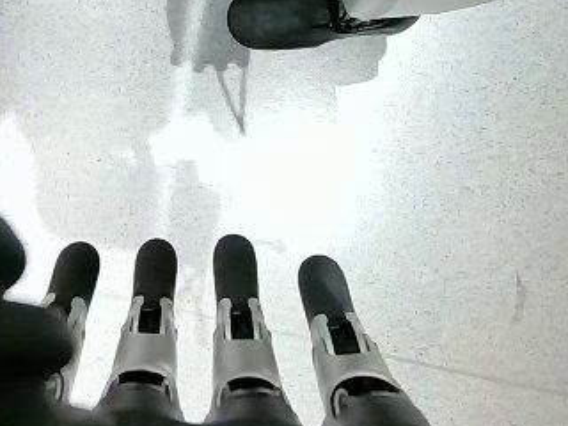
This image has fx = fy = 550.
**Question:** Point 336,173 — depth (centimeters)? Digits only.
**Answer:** 60.4

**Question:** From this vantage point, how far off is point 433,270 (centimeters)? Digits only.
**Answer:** 63.8

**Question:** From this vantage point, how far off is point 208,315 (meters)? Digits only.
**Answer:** 0.600

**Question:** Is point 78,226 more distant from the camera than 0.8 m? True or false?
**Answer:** false

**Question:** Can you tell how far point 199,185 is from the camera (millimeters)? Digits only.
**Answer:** 579

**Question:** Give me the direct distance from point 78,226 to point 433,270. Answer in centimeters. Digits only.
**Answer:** 37.5

